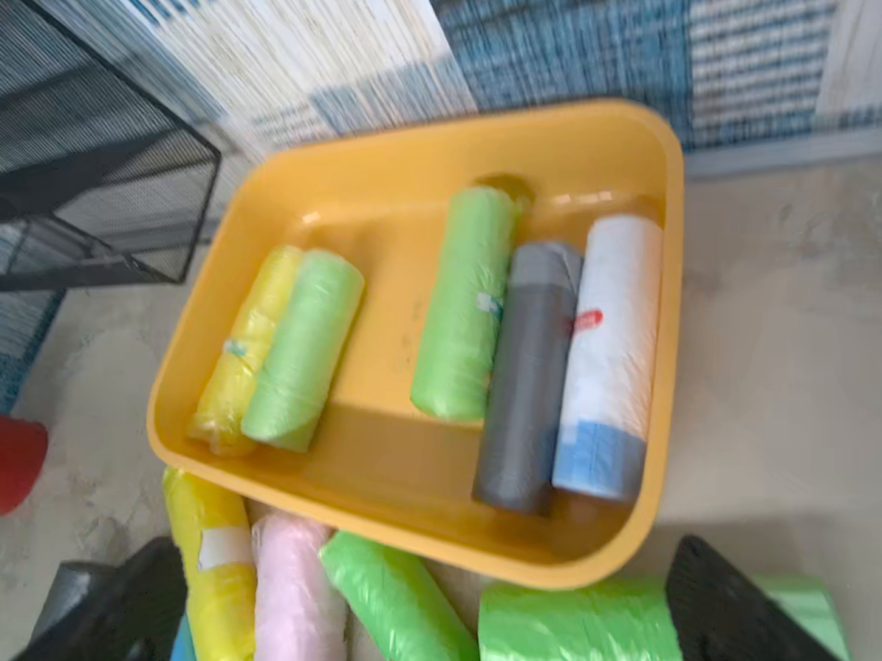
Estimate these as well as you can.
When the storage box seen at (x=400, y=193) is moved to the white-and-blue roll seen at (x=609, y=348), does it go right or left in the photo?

right

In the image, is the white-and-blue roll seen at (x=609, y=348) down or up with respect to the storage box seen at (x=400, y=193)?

down

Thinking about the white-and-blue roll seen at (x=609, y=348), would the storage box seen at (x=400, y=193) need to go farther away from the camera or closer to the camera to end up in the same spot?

closer

